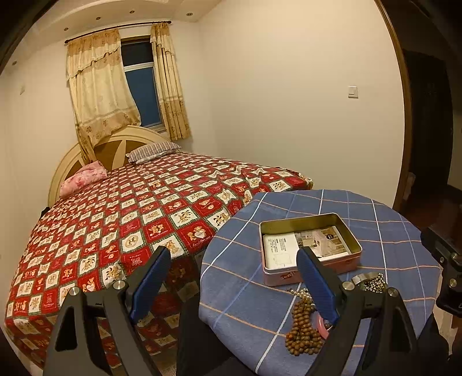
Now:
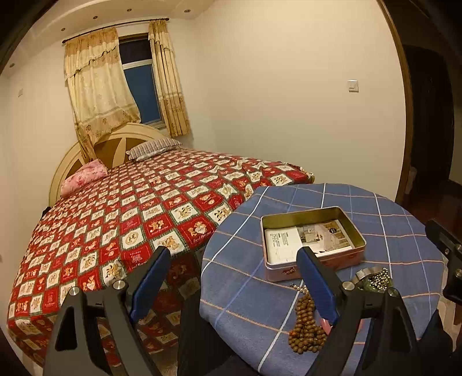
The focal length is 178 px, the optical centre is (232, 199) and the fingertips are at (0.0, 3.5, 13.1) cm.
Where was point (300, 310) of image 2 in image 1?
[297, 314]
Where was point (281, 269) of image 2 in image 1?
[278, 274]
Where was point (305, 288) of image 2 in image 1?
[302, 293]
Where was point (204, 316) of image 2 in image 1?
[203, 318]
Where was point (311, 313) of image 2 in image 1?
[308, 317]
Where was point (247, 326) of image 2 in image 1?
[245, 329]
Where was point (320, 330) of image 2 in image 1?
[316, 333]
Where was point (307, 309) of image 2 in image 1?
[304, 313]
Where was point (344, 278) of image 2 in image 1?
[344, 279]
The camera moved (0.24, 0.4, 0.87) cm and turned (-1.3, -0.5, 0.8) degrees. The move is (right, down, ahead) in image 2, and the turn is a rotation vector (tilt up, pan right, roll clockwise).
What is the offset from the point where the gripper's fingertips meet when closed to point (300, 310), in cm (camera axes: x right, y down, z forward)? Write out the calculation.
In image 1: (297, 314)
Lens distortion: too large to triangulate
Depth ≈ 22.1 cm
Right of the camera ≈ 10.5 cm
Down from the camera ≈ 17.2 cm
From the fingertips = (right, down, depth) − fingertips = (10.5, 17.2, 22.1) − (0.0, 3.5, 13.1) = (10.5, 13.7, 9.0) cm
If I closed now, would that point be between the fingertips? no
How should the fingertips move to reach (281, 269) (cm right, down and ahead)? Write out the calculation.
In image 1: (278, 274)
Lens distortion: small
With the camera's turn undone = (278, 274) rotated by (1.3, 0.5, -0.8) degrees = (280, 269)
Disparity in x = 280 − 281 = -1 px, too small to triangulate
Depth ≈ 27.9 cm
Right of the camera ≈ 8.2 cm
Down from the camera ≈ 12.0 cm
From the fingertips = (right, down, depth) − fingertips = (8.2, 12.0, 27.9) − (0.0, 3.5, 13.1) = (8.2, 8.5, 14.8) cm
If I closed now, would that point be between the fingertips? no
